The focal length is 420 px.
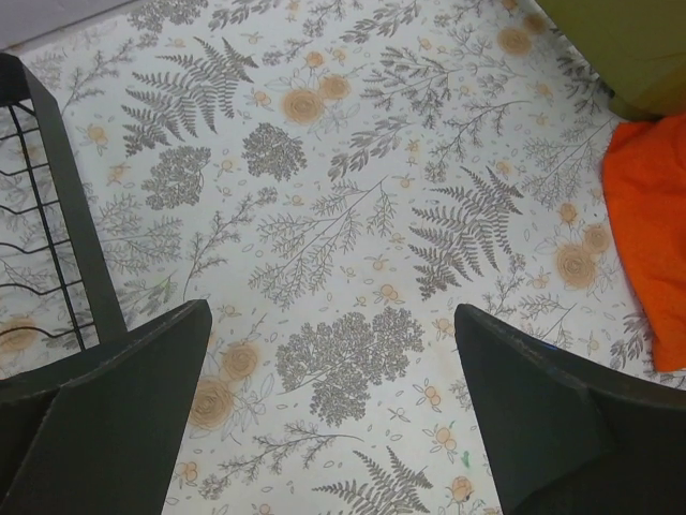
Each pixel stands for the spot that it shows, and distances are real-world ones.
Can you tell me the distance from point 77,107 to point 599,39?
1.706 ft

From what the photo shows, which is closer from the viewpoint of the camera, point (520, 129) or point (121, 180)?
point (121, 180)

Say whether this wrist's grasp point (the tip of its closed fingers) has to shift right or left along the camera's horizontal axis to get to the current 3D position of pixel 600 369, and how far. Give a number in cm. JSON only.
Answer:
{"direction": "right", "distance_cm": 5.8}

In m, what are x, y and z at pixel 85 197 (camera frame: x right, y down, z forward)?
(-0.206, -0.052, 0.345)

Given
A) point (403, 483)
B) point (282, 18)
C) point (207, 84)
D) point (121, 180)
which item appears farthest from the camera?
point (282, 18)

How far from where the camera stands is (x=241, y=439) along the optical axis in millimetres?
334

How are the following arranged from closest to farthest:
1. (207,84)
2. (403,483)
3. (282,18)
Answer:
1. (403,483)
2. (207,84)
3. (282,18)

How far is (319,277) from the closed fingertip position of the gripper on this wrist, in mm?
227

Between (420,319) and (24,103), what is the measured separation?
1.313 ft

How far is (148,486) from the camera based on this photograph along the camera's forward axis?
0.103m

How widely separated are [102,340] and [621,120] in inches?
21.84

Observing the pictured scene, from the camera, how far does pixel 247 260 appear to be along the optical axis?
1.217ft

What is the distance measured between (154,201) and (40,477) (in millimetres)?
339

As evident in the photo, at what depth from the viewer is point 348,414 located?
0.350m

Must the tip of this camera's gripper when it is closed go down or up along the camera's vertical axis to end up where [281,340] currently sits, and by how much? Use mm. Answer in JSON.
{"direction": "down", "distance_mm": 49}

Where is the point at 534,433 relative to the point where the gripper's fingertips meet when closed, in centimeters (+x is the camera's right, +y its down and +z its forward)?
(4.5, 2.0, -5.8)

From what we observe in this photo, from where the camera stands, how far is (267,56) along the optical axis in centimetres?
42.7

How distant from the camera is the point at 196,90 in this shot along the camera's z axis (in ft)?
1.335

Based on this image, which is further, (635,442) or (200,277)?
(200,277)

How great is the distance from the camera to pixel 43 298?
0.340 m

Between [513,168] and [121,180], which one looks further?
[513,168]

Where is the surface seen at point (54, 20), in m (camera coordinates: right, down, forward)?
(-0.274, -0.234, 0.406)

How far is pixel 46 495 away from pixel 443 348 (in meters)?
0.340

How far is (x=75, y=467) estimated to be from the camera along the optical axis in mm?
75

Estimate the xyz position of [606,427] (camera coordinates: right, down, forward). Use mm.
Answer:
(44, 27, 67)

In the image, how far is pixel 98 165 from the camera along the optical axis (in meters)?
0.374

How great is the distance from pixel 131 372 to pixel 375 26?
0.467 metres
